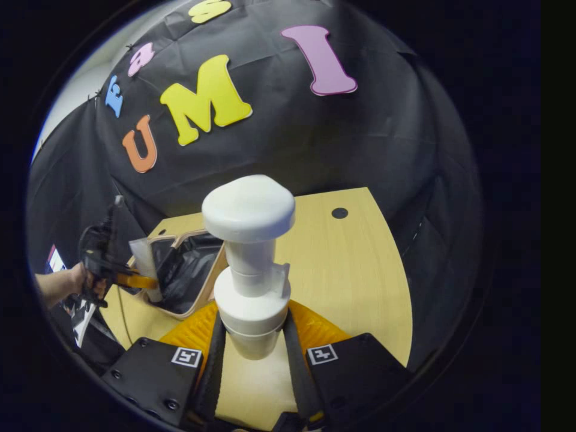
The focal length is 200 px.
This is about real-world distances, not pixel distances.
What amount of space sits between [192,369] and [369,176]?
84.8cm

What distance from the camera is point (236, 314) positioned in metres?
0.084

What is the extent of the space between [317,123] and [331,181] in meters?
0.269

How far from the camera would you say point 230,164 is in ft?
2.489

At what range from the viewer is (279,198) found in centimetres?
7.1

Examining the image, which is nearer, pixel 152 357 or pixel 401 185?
pixel 152 357

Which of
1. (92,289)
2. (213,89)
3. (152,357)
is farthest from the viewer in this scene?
(213,89)

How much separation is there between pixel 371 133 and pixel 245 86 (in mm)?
491

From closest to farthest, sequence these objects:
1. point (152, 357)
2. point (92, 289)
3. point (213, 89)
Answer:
point (152, 357) < point (92, 289) < point (213, 89)

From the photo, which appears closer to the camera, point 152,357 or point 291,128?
point 152,357

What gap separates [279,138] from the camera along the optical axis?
2.263ft

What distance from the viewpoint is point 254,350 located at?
0.114 meters

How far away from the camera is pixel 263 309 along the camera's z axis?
0.286 feet

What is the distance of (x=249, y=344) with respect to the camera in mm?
104

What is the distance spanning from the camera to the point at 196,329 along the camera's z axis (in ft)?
0.278

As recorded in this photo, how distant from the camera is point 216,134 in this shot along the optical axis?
682 millimetres

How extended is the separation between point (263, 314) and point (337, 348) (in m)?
0.042

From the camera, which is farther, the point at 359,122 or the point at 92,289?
the point at 359,122

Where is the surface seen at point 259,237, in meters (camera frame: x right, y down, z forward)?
(-0.009, 0.008, 0.063)

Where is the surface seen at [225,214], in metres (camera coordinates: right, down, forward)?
(-0.020, -0.001, 0.062)

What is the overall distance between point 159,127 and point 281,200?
91.2cm

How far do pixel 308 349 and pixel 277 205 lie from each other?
2.86 inches

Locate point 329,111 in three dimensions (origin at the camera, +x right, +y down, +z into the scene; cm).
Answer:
(16.8, -42.4, 60.9)
